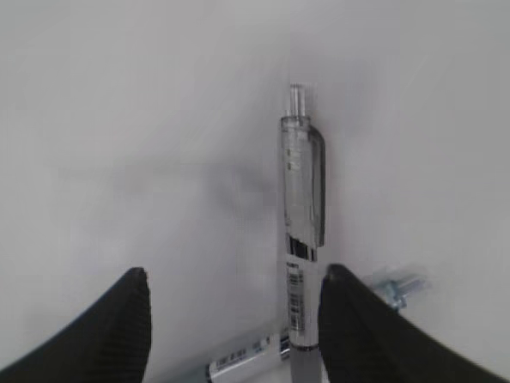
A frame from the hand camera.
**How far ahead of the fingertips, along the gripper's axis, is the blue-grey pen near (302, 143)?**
4.3 cm

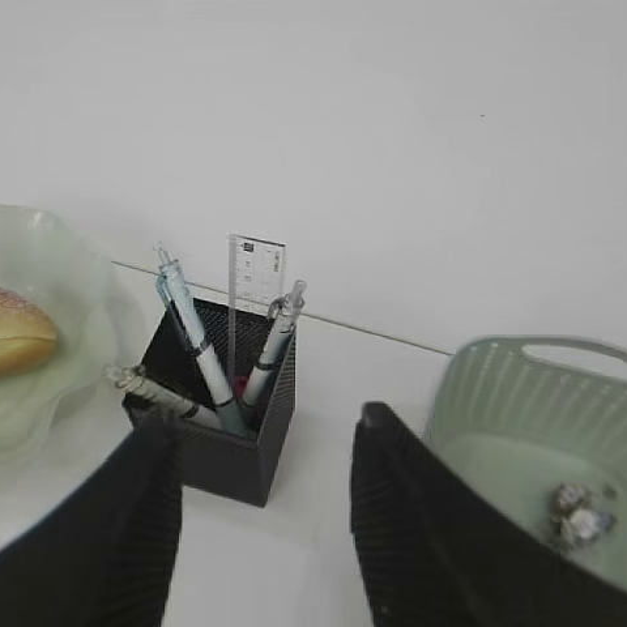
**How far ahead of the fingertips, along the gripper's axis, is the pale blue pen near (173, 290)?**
21.5 cm

